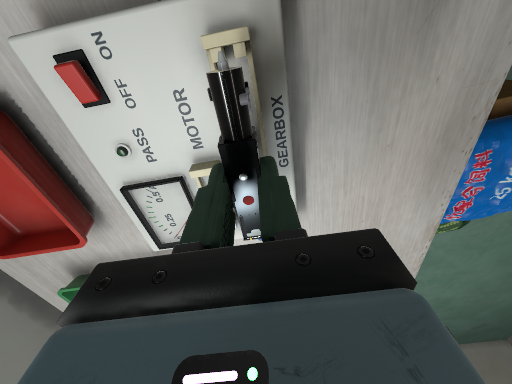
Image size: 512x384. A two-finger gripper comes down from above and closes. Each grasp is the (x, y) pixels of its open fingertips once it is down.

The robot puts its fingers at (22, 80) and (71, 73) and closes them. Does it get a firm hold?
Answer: No

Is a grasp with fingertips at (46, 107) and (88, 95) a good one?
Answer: No

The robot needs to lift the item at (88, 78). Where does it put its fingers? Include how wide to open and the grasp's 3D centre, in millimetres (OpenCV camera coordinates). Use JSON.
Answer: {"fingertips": [[59, 88], [105, 76]], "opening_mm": 40, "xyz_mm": [-136, -86, 163]}

